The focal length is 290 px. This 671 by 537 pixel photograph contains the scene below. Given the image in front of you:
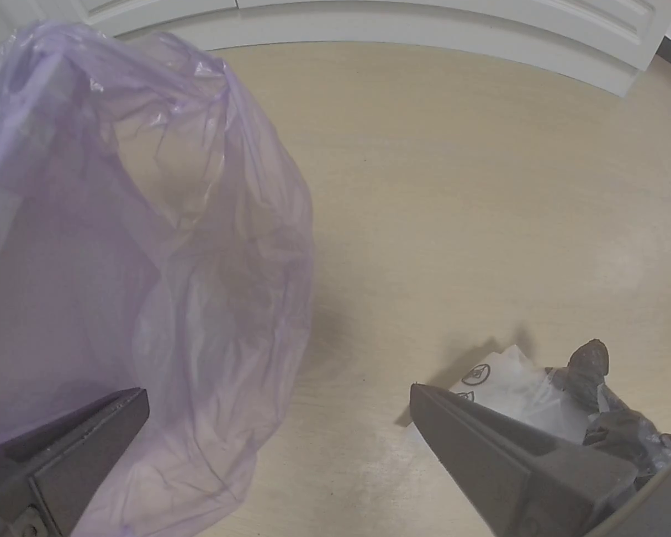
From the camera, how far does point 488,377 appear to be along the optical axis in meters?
0.21

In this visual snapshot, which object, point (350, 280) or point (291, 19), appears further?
point (291, 19)

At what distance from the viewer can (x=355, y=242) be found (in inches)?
11.54

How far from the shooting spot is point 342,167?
32.9 cm

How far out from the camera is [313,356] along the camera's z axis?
0.826ft

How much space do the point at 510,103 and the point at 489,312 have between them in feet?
1.12

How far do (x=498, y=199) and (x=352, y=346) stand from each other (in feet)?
0.77

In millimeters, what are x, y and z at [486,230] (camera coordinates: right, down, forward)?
(165, -39, 300)

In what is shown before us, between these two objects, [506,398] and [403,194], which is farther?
[403,194]

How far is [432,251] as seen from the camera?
29.0cm

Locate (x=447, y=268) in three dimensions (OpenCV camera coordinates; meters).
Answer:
(0.111, 0.001, 0.283)

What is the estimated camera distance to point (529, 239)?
11.67 inches

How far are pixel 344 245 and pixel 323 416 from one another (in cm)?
16.2

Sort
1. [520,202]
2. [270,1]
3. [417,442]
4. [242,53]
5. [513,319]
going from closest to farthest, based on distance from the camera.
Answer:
[417,442]
[513,319]
[520,202]
[270,1]
[242,53]

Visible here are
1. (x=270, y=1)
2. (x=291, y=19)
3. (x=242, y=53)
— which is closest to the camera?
(x=270, y=1)

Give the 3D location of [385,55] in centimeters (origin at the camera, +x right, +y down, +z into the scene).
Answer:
(10.2, -36.1, 42.5)

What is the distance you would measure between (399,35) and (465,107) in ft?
0.65

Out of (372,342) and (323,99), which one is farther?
(323,99)

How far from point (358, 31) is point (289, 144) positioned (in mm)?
294

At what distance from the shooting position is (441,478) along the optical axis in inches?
8.37

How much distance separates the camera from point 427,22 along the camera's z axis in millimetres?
392

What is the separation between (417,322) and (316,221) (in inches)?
5.64

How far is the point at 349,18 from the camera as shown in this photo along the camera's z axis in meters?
0.40
